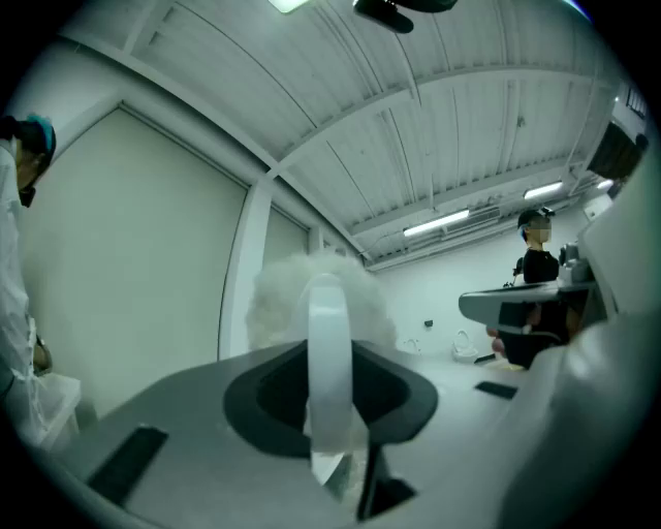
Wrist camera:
### Which is further into the scene, pixel (404, 278) or pixel (347, 245)? Answer in JSON.
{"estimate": "pixel (404, 278)"}

### I need to know: is pixel (390, 307) nearer the camera than pixel (421, 211) is? Answer in JSON.
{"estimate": false}

### Pixel (360, 223) vs pixel (408, 145), which is nearer the lens? Answer in JSON.
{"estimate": "pixel (408, 145)"}

### In three-dimensional space, how far apart are pixel (404, 278) and pixel (360, 223)? Report lengths in m. Answer in JSON.
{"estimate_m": 1.85}

### Based on this photo, what's the distance between pixel (390, 307) and pixel (296, 173)? Report lengths in m. Answer in JSON.
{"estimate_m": 3.31}

